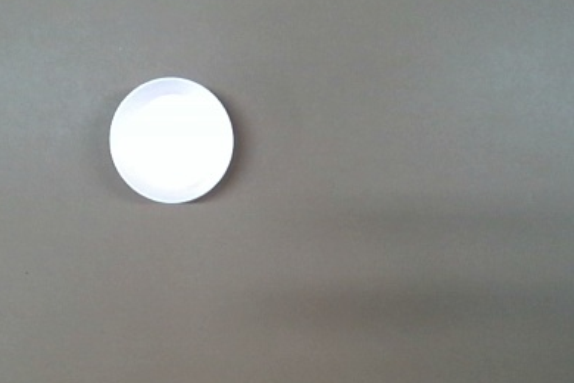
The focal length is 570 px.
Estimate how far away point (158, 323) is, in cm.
62.6
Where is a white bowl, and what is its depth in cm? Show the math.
Pixel: (169, 131)
Endpoints: (109, 140), (233, 140)
Span in the image = 233 - 109 = 124 px
Actual span ≈ 12.5 cm
Distance = focal length * actual span / span in the image = 570 * 12.5 / 124 = 57.5 cm
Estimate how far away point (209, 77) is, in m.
0.581
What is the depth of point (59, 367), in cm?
63.8
